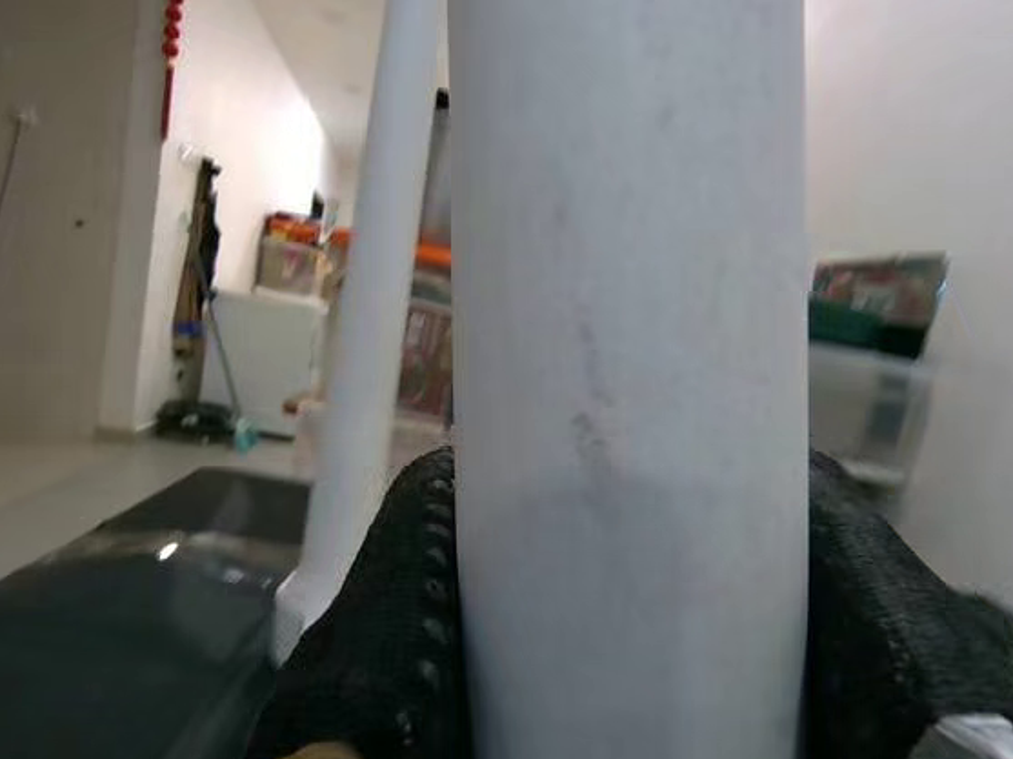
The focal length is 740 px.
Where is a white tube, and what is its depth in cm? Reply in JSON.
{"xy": [633, 263], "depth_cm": 5.7}
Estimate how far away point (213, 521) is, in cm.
51.4
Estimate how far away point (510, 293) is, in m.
0.060
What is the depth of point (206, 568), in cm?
42.5
